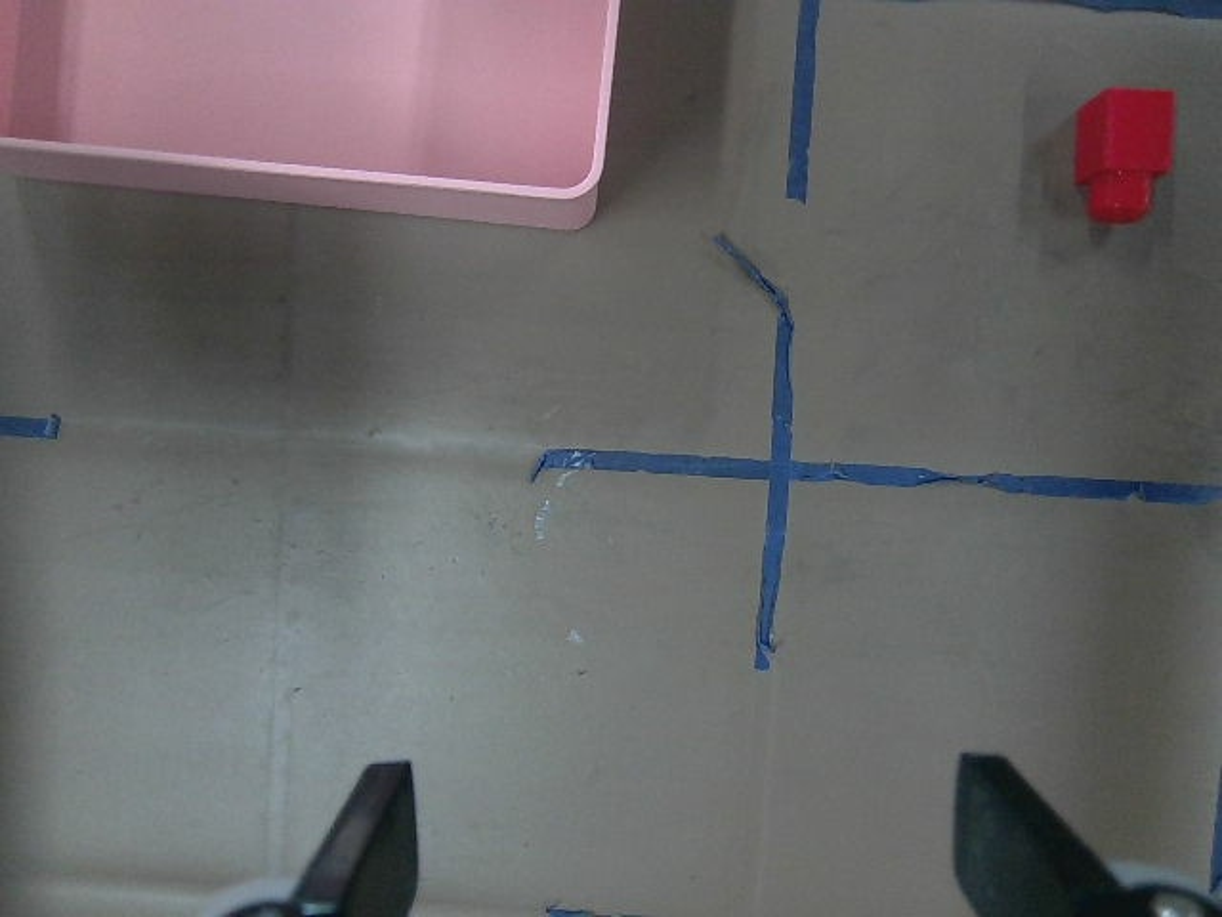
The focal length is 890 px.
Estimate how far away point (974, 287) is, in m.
0.440
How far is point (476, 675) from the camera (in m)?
0.456
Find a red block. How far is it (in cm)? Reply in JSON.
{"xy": [1123, 155], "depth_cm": 40.4}
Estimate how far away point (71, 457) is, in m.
0.458
